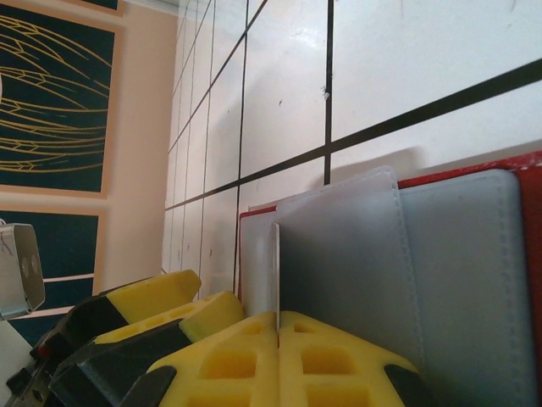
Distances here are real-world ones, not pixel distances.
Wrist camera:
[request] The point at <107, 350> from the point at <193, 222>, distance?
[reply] 22.1 cm
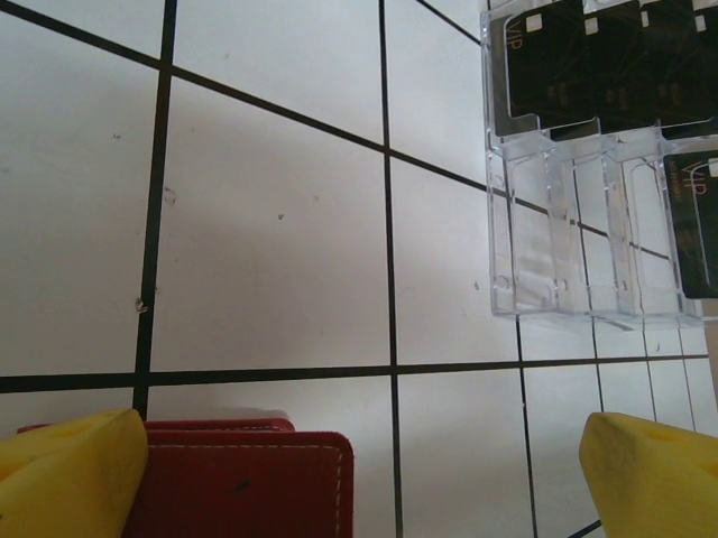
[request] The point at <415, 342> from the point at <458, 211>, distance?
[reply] 7.8 cm
